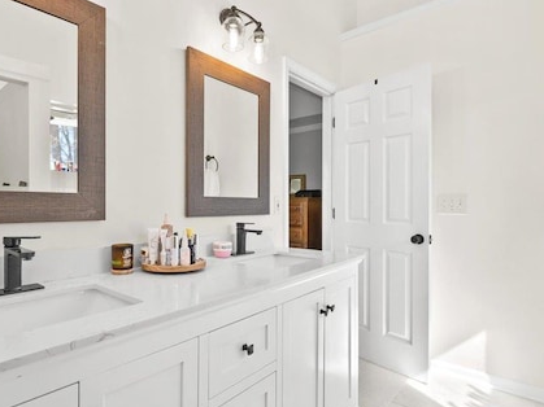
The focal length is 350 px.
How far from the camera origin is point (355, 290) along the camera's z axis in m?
1.76

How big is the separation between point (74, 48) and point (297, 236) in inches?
107

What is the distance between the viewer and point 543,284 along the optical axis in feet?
7.26

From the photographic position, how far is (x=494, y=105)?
238cm

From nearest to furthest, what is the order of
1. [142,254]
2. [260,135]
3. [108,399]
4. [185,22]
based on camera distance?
[108,399] < [142,254] < [185,22] < [260,135]

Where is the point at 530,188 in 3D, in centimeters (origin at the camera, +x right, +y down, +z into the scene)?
(149, -8, 225)

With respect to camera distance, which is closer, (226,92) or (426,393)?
(226,92)

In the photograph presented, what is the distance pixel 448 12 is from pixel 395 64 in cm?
42

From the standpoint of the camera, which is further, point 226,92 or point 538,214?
point 538,214

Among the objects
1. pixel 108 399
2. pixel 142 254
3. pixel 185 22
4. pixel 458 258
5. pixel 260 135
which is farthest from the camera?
pixel 458 258

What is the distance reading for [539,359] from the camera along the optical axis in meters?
2.21

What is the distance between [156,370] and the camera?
0.79 meters

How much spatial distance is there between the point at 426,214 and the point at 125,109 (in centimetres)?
190

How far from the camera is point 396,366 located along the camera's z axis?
8.09ft

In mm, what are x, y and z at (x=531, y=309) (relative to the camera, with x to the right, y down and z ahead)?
(1505, 629, 2240)

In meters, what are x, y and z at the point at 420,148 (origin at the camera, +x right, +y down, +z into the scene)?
(0.93, -0.35, 2.39)

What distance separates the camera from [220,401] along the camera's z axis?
3.14 feet

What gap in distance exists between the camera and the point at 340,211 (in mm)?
2773

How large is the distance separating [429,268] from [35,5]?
2412 millimetres

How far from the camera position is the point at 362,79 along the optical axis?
2860 mm

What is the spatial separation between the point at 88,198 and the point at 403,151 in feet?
6.62

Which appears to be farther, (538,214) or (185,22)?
(538,214)

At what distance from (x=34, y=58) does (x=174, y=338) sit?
101 cm
